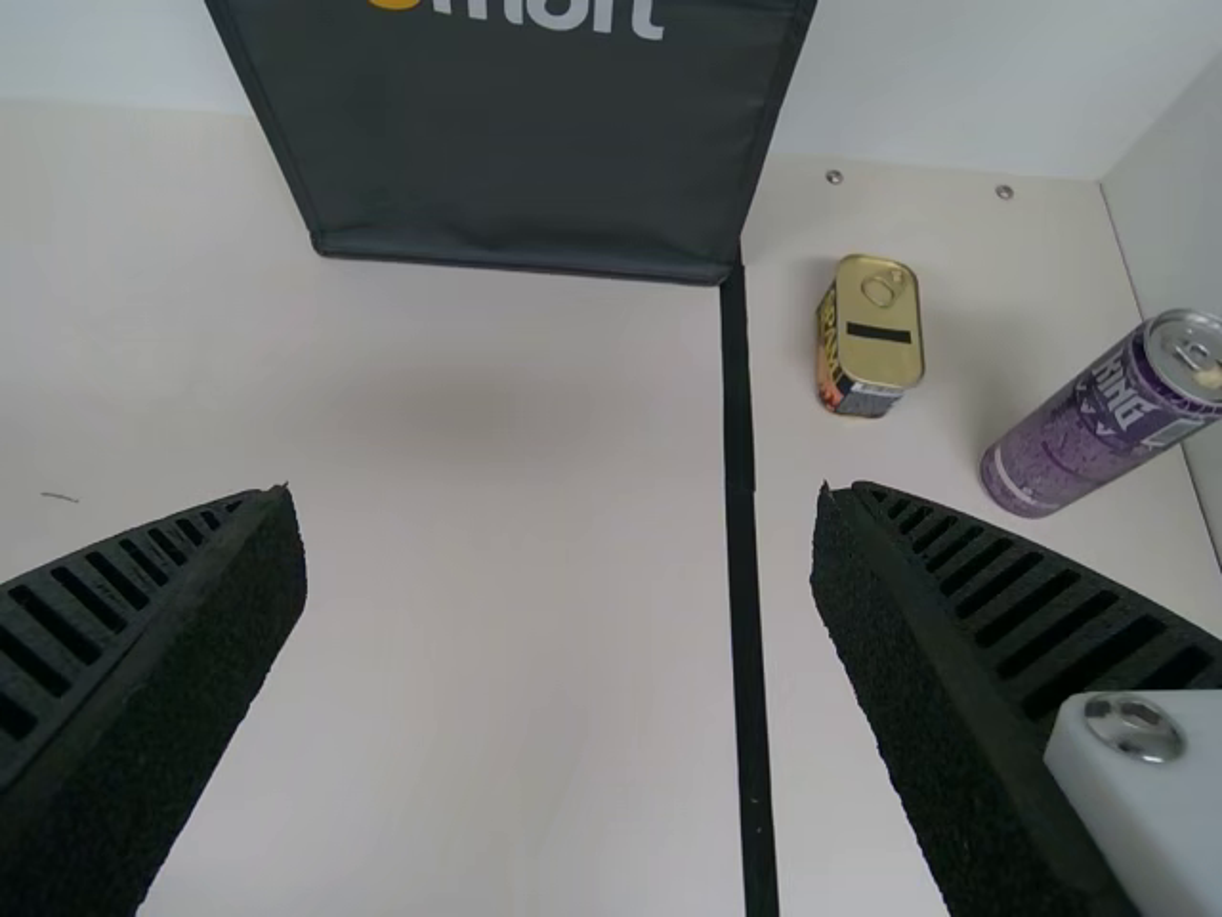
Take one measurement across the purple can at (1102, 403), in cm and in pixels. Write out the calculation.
Physical size ≈ 5.7 cm
Edges: (1083, 370), (1137, 464)
Size in pixels = √((1137 − 1083)² + (464 − 370)²) = 108 px
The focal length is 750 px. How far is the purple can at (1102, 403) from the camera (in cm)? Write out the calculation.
Depth = focal length × physical size / size in pixels = 750 × 5.7 / 108 = 39.6 cm
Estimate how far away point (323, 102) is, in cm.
41.4
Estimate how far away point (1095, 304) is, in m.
0.563
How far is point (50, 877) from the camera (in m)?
0.063
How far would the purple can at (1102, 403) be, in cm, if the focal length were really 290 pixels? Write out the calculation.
Depth = focal length × physical size / size in pixels = 290 × 5.7 / 108 = 15.3 cm
